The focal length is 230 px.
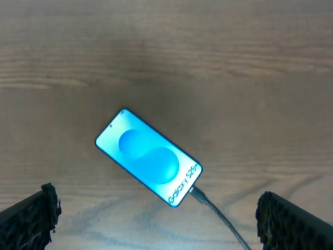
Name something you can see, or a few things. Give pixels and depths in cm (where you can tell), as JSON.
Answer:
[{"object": "bright blue screen", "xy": [150, 157], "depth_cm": 33.6}, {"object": "brown wooden tabletop", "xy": [39, 69], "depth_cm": 36.8}, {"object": "thin black charger cable", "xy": [225, 219]}]

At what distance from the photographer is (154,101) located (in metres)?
0.372

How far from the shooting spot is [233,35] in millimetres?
423

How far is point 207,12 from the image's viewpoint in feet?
1.419

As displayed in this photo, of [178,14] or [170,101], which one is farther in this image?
[178,14]

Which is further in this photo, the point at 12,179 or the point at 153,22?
the point at 153,22

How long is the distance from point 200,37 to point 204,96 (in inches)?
4.55

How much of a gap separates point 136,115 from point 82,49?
0.154m

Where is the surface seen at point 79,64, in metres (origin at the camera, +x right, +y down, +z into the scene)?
(-0.149, -0.103, 0.377)

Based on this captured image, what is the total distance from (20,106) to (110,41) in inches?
7.26

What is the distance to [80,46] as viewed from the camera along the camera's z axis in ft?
1.270

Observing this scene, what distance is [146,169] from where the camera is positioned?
33.1 centimetres

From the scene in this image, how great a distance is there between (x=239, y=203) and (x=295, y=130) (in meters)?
0.156

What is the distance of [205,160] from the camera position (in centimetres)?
35.3

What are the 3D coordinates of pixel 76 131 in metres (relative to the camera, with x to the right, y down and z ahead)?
(-0.141, 0.010, 0.346)

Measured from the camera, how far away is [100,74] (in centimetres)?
37.6

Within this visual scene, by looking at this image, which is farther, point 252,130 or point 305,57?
point 305,57

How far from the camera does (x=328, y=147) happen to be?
377 millimetres
